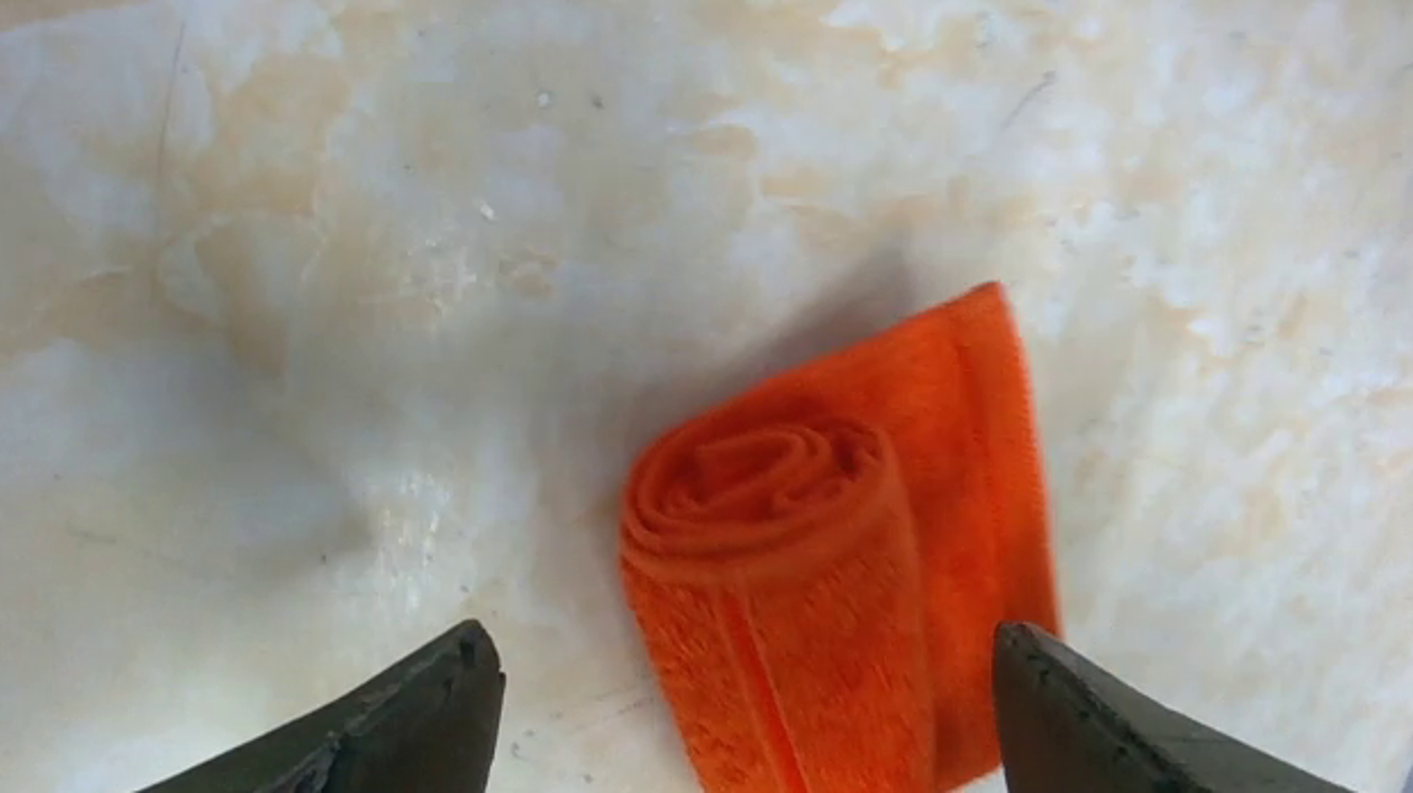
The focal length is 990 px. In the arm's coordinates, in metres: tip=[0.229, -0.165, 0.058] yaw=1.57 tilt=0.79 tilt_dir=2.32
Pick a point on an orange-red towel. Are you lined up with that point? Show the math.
Orange-red towel: pixel (837, 509)
Where the gripper would land if lowered vertically: (657, 591)
Gap right in the picture ≈ 0.028 m
Gap up in the picture ≈ 0.014 m
Picture right, in the arm's axes = (cos(yaw), sin(yaw)) = (cos(1.57), sin(1.57)) = (0.001, 1.000)
Picture up, in the arm's axes = (-sin(yaw), cos(yaw)) = (-1.000, 0.001)
Move = gap right × picture right + gap up × picture up = 0.028 × (0.001, 1.000) + 0.014 × (-1.000, 0.001) = (-0.014, 0.028) m
Target = tip + move = (0.229, -0.165) + (-0.014, 0.028) = (0.215, -0.137) m
Length of the move = √((-0.014)² + 0.028²) = 0.031 m
Lined up (within 0.02 m)? 0.031 ≥ 0.02, so no
